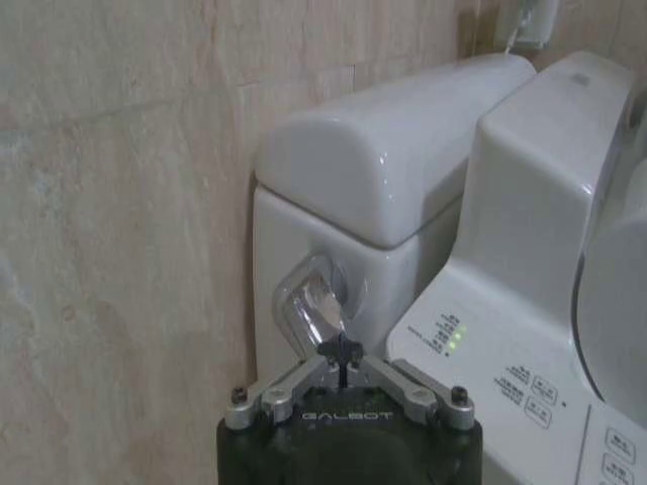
Query: Work out how far the chrome flush lever at 311,305 is from the camera's viewpoint. No need to be exact.
Result: I'd estimate 22 cm.
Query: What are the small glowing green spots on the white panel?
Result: Indicator lights
Query: what is distance between the chrome flush lever at 311,305 and the surface at 530,109
No need to be exact.
Result: About 18 cm, straight-line.
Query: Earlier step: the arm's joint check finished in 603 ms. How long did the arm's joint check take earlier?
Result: 603 ms
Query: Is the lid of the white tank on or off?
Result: The lid is on, covering the top of the tank.
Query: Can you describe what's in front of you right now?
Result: I'm looking down at a white toilet with a bidet-style seat and a control panel with printed buttons, next to a beige, marble-look wall. My gripper is at the bottom of the view, close to a shiny handle on the front of the tank.
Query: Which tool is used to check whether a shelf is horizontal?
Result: A spirit level
